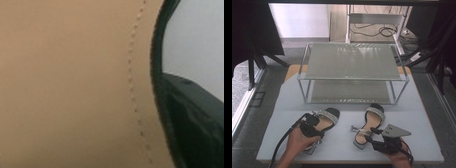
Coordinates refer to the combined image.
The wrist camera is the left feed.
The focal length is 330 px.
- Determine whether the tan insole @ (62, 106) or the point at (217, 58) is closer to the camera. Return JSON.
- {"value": "tan insole @ (62, 106)"}
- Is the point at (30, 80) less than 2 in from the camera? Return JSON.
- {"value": false}
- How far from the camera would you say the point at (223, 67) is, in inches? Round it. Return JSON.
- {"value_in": 5}
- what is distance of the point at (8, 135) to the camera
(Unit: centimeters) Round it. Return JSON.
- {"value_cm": 8}
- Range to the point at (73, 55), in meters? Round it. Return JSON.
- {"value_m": 0.09}
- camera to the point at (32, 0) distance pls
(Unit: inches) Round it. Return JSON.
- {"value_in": 3}
